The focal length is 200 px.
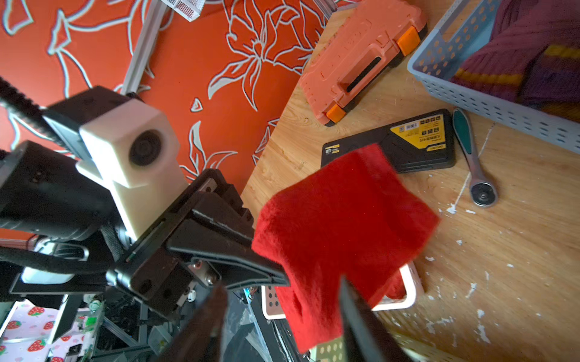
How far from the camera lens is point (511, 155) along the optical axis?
273 millimetres

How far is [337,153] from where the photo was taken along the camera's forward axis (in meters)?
0.464

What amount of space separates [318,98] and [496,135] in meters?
0.340

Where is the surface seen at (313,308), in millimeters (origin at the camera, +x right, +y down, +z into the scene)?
(16, 64, 106)

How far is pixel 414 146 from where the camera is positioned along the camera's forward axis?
343mm

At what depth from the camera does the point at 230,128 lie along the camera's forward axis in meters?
0.719

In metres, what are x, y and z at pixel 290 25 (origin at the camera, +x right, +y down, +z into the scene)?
(0.022, -0.471, 0.677)

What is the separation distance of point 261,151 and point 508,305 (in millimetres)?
718

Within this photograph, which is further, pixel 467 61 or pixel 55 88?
pixel 55 88

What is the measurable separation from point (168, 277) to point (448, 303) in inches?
13.72

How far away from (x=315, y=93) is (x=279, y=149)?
214 mm

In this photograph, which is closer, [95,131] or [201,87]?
[95,131]

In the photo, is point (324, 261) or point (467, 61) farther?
point (467, 61)

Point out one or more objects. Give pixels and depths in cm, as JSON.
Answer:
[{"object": "ratchet wrench", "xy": [473, 163], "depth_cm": 29.5}, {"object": "black flat case", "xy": [408, 143], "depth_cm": 35.3}]

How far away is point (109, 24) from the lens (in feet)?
1.565

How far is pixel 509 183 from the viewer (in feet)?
0.879

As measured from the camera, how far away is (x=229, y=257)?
12.2cm

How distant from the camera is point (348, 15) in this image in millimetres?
624
